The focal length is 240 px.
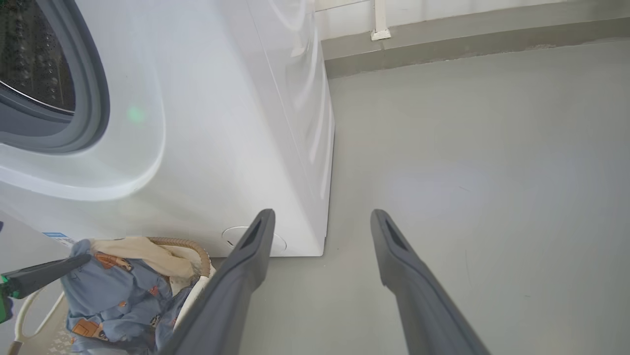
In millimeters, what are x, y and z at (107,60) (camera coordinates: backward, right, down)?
(-208, -181, -101)

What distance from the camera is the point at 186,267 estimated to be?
15.82 inches

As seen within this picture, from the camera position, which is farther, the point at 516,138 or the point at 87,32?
the point at 516,138

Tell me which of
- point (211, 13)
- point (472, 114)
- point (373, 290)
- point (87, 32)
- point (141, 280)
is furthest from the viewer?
point (472, 114)

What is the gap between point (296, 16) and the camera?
13.43 inches

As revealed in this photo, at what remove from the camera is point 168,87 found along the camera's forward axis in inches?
7.94

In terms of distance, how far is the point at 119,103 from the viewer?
242 millimetres

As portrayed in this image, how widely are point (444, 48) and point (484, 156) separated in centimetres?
49.4

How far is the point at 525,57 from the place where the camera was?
2.442ft

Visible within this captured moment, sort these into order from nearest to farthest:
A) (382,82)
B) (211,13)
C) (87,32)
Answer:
(211,13) < (87,32) < (382,82)

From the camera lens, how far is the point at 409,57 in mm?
845

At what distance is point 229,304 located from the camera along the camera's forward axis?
0.06 m

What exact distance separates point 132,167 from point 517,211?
1.977ft

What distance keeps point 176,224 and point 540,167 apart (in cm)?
67.0

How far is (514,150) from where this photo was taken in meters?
0.51

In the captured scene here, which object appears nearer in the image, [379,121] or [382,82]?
[379,121]

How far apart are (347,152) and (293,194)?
0.35 meters

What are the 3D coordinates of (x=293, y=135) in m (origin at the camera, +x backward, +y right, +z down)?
(-0.287, -0.024, -0.047)

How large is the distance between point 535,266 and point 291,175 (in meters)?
0.39

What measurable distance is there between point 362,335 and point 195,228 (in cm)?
29.6

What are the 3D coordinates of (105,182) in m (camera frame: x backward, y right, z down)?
(-0.341, -0.298, 0.010)

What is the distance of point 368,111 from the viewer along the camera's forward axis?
725mm

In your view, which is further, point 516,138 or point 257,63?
point 516,138
